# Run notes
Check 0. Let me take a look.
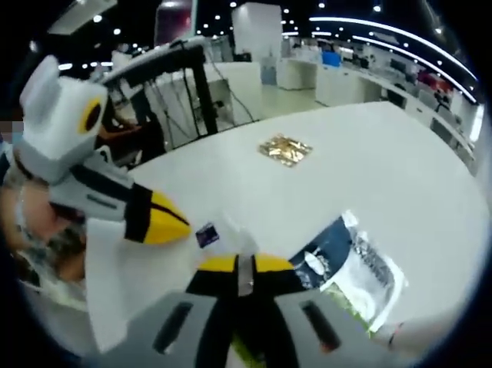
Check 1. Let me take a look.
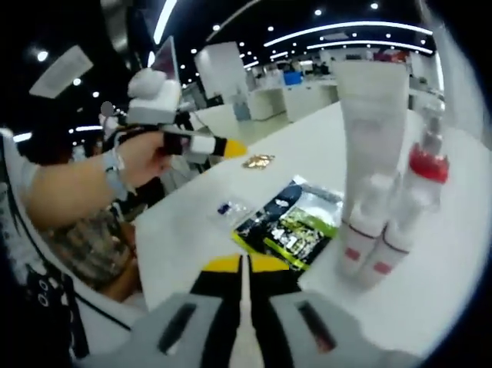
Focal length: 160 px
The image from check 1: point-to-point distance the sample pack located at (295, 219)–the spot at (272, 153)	22.6 cm
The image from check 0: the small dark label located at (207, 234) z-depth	14.6 cm
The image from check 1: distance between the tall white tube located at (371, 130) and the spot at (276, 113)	373.2 cm
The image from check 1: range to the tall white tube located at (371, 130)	8.3 cm
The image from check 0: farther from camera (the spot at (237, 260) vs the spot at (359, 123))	The spot at (359, 123)
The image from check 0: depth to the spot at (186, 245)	14.0 cm
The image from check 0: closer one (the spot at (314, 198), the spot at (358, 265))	The spot at (358, 265)
